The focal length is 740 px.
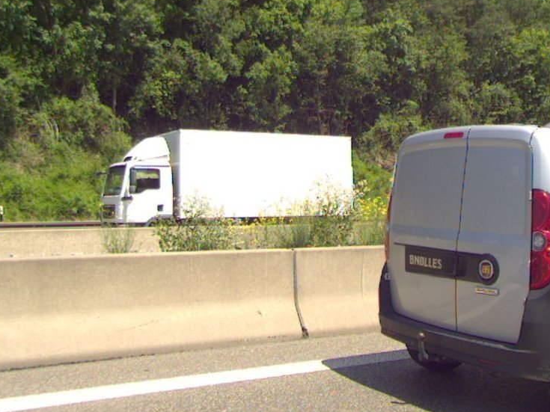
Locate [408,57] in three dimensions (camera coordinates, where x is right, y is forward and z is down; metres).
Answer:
(8.06, 43.56, -8.59)

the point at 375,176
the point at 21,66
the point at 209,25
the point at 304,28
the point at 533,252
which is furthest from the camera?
the point at 304,28

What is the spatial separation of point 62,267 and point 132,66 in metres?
34.3

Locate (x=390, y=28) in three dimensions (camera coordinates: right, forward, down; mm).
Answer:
(6879, 42848, -10052)

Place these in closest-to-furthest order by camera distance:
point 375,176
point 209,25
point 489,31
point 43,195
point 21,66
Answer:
point 375,176 < point 43,195 < point 21,66 < point 209,25 < point 489,31

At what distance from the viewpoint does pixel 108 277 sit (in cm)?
632

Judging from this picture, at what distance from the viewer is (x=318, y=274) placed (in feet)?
24.0

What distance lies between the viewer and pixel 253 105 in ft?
133

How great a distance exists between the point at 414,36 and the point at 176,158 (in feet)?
89.4

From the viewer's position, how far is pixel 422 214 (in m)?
4.95

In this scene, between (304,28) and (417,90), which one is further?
(417,90)

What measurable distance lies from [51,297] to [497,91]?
46.5 metres

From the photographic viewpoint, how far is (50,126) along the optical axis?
118ft

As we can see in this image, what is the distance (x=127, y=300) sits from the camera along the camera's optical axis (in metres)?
6.42

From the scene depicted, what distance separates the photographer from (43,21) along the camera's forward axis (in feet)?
122

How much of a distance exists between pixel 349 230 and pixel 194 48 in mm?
28988

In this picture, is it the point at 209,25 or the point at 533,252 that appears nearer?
the point at 533,252

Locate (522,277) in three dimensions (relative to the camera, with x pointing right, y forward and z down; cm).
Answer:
(147, 433, 41)

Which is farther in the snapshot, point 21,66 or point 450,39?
point 450,39

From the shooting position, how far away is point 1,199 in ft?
98.3

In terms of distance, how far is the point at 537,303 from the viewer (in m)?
4.33

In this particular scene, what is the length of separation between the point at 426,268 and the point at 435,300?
0.21 m

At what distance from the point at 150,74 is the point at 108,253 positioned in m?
32.6
